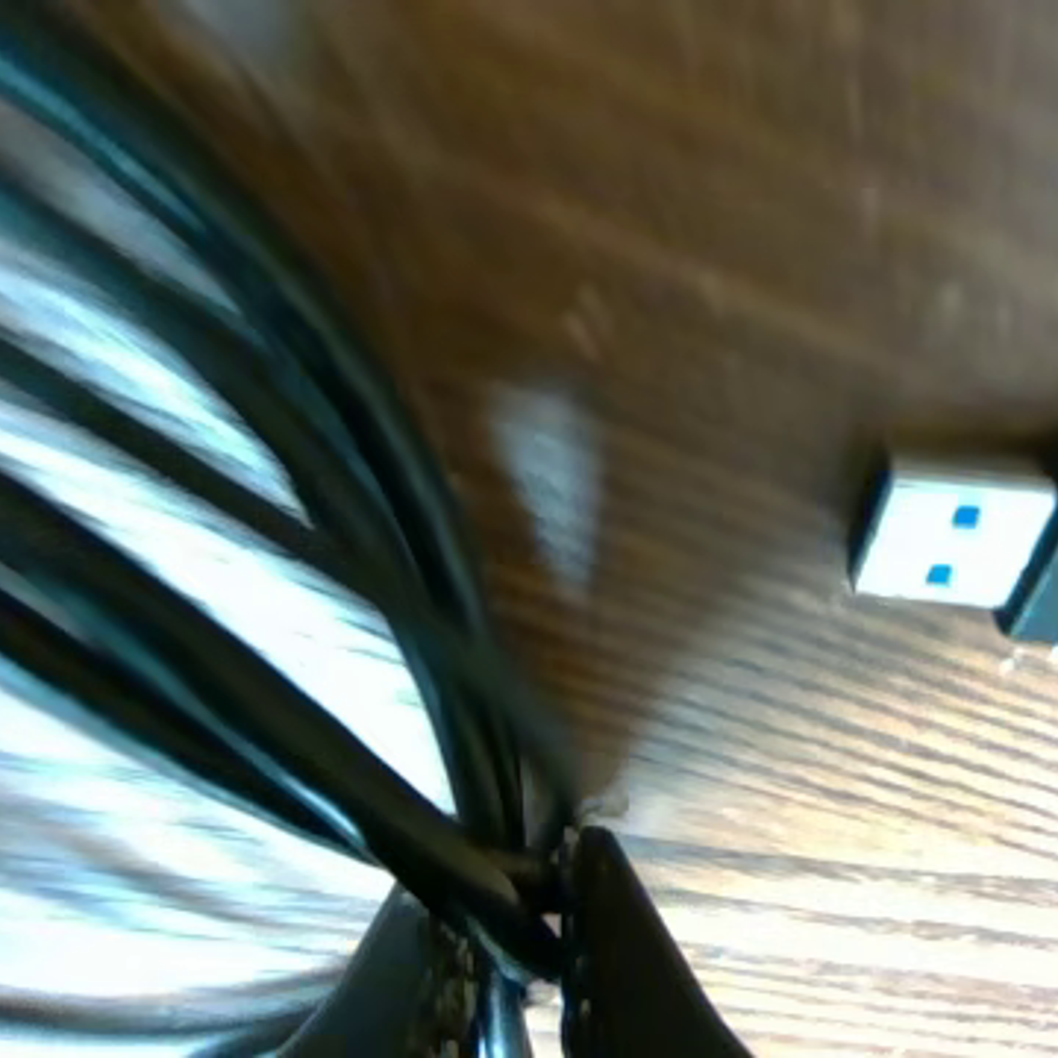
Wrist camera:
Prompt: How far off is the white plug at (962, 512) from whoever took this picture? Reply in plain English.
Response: About 0.07 meters.

